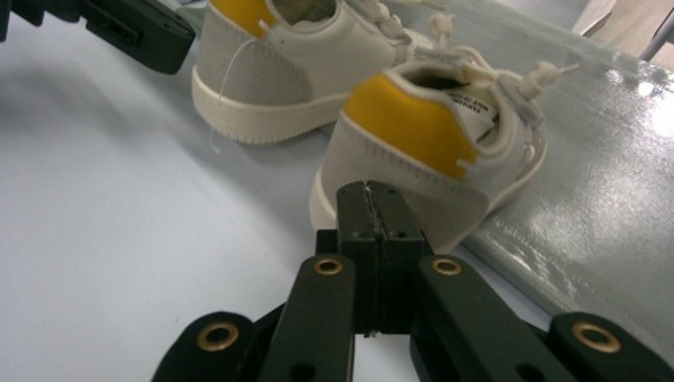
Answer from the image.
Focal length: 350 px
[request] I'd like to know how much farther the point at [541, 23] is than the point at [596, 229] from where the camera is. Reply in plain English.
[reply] 15.5 centimeters farther.
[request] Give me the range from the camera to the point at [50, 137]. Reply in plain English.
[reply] 19.1 centimeters, roughly.
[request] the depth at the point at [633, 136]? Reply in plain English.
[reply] It's about 23.0 centimeters away.
